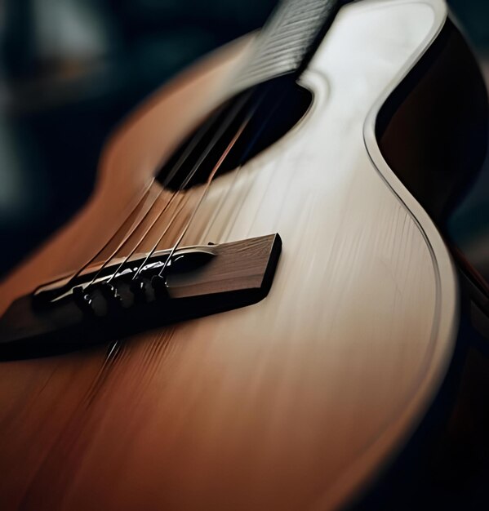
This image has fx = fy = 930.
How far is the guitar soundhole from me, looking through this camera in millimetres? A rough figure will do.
523 millimeters
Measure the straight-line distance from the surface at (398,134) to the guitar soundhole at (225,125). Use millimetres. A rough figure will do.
107 millimeters
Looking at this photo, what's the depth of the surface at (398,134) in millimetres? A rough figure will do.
462 millimeters
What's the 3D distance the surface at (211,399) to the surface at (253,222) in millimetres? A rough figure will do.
101 millimeters
